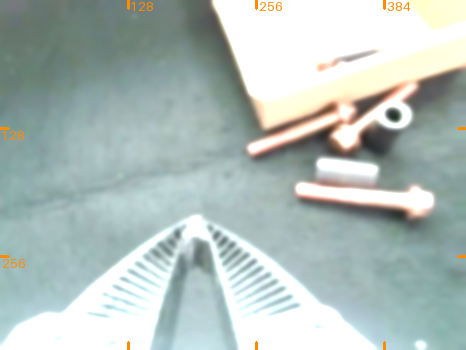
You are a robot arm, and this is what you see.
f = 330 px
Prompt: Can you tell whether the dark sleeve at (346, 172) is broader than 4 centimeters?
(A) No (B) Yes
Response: (A) No

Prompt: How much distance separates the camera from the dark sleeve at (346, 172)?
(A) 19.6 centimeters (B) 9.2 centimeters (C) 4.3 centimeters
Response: (A) 19.6 centimeters

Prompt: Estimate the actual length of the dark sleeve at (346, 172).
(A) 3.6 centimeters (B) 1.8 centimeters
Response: (A) 3.6 centimeters

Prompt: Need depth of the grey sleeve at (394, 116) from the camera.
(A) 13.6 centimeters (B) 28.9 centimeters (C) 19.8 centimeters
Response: (C) 19.8 centimeters

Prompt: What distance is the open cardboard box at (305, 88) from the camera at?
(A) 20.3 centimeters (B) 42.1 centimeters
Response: (A) 20.3 centimeters

